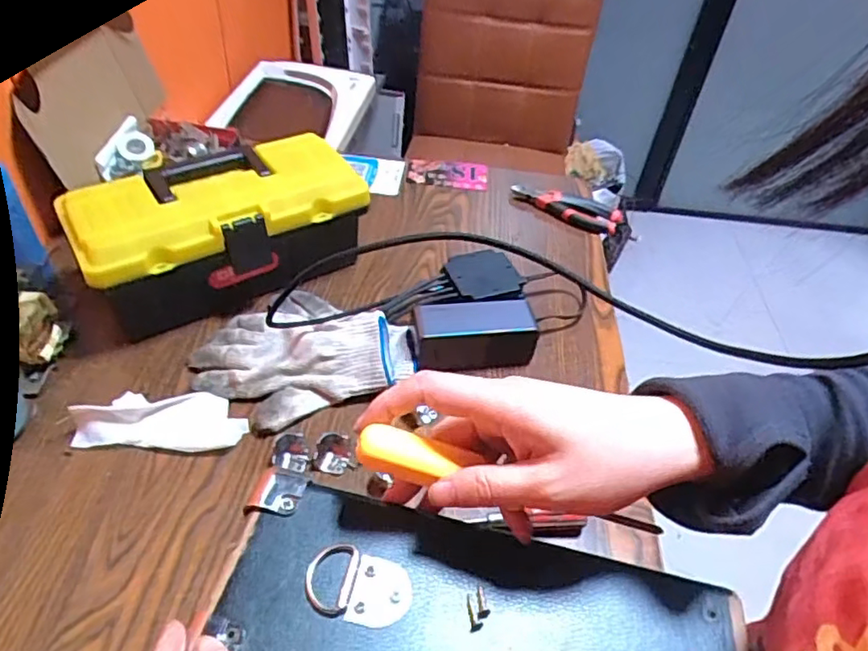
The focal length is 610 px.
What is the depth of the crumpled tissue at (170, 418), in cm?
55.8
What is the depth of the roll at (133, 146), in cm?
79.7
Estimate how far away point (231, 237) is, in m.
0.601
